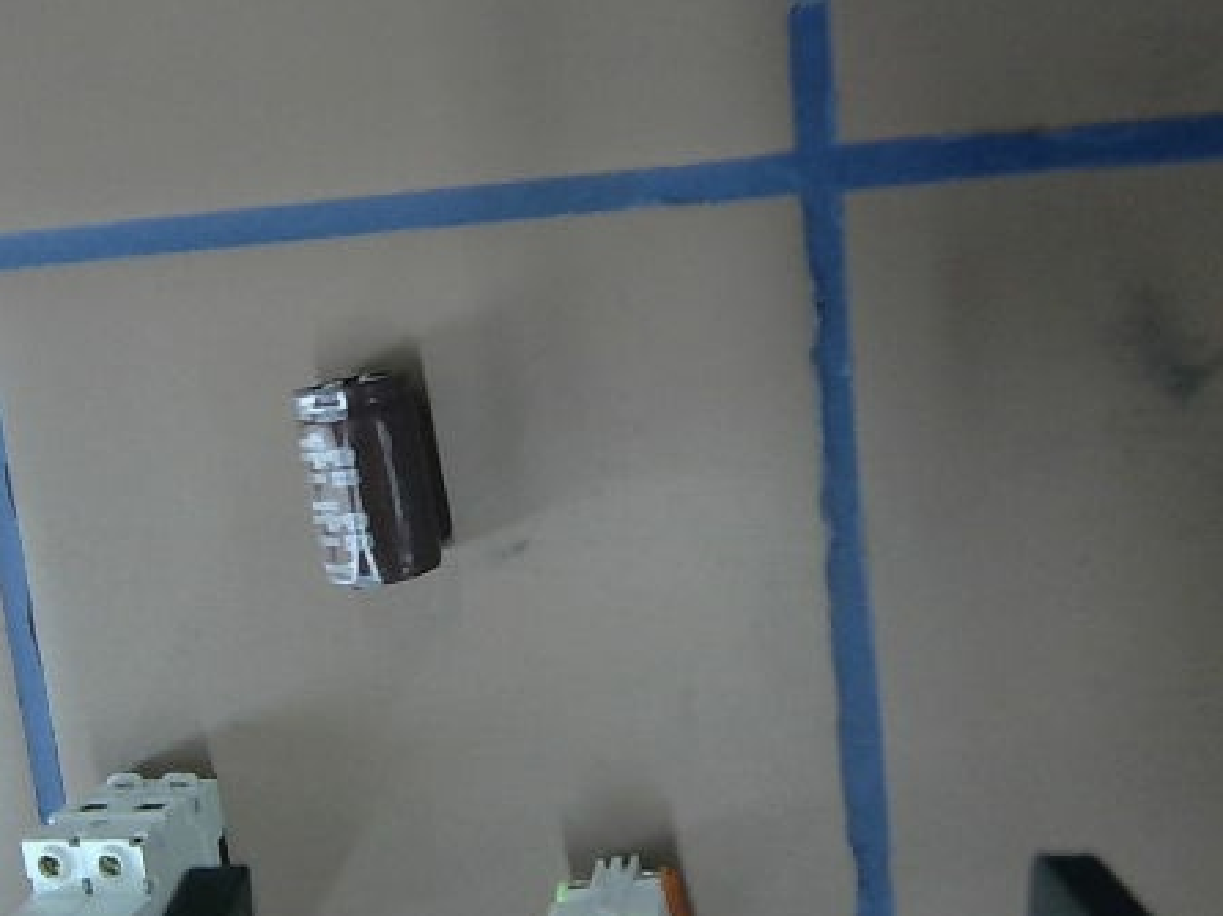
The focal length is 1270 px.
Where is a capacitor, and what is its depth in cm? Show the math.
Pixel: (379, 514)
Opposite edges: (355, 376), (392, 581)
Size in pixels = sqrt((392 - 355)^2 + (581 - 376)^2) = 208 px
True size: about 5.0 cm
Depth = focal length * true size / size in pixels = 1270 * 5.0 / 208 = 30.5 cm
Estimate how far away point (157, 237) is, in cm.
33.6
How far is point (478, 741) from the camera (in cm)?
34.1
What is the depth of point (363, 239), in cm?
32.4
